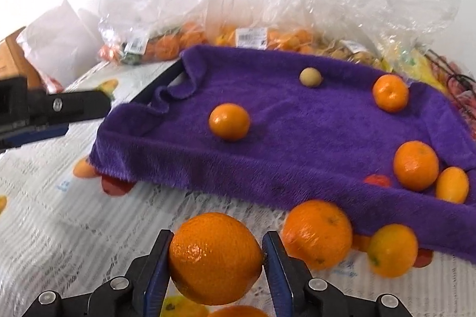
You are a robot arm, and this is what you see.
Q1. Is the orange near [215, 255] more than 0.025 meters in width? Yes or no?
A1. Yes.

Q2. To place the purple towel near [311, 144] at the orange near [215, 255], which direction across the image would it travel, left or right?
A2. left

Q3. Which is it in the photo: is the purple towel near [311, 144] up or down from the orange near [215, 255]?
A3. up

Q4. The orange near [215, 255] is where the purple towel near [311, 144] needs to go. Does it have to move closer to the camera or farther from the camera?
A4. closer

